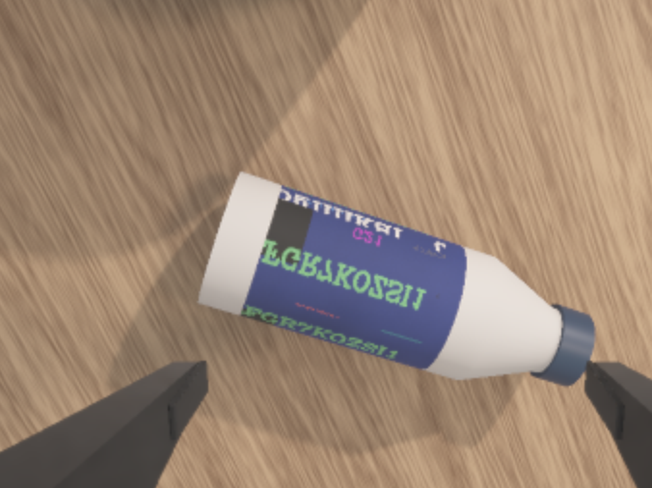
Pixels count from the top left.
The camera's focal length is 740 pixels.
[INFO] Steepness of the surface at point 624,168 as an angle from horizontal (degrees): 0 degrees
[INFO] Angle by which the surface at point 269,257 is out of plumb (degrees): 81 degrees
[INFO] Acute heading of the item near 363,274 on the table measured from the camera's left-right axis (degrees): 19 degrees
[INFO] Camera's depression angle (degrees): 78 degrees
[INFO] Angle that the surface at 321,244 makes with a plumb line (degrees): 58 degrees
